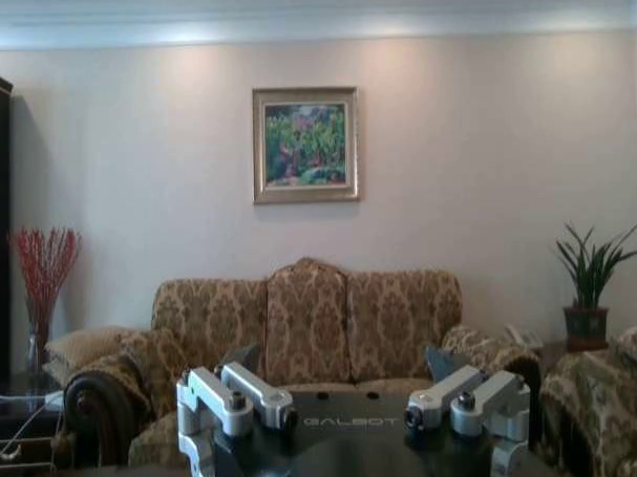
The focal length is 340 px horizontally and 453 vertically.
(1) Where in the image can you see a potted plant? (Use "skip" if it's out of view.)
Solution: (592, 288)
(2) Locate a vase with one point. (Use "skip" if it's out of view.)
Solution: (35, 354)
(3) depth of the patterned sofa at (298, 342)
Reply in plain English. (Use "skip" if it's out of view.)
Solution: The depth of the patterned sofa at (298, 342) is 2.24 m.
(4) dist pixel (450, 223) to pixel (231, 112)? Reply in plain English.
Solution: From pixel (450, 223) to pixel (231, 112) it is 1.83 m.
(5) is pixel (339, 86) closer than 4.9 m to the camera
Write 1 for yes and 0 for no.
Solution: 1
